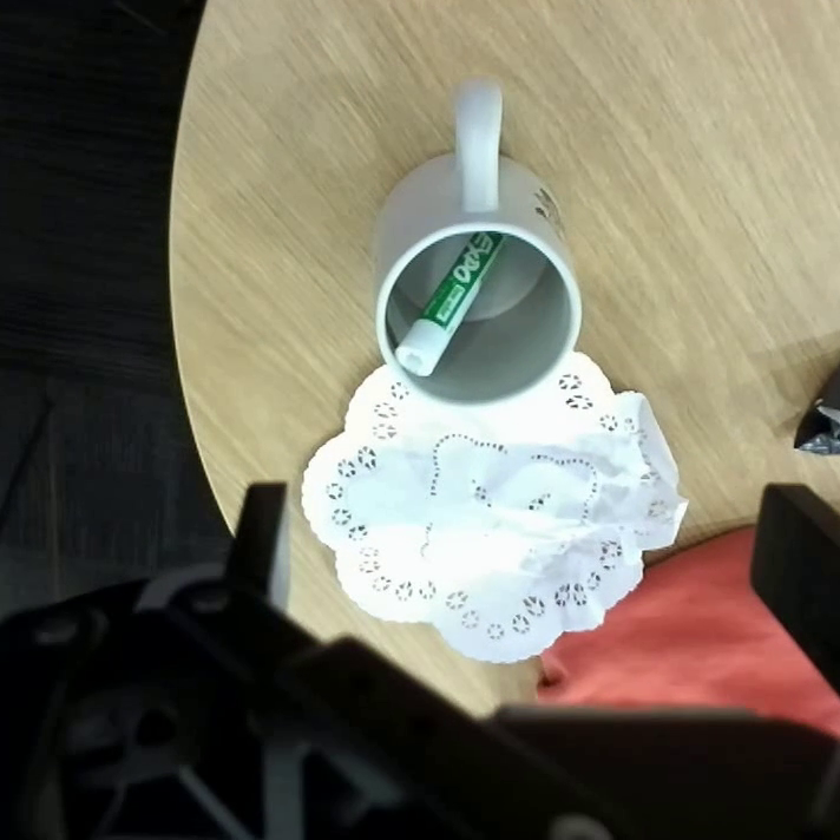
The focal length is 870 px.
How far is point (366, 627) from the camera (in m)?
0.60
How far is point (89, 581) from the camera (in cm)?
165.3
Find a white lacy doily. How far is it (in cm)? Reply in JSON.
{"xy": [487, 511], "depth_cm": 51.8}
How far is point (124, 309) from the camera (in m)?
1.32
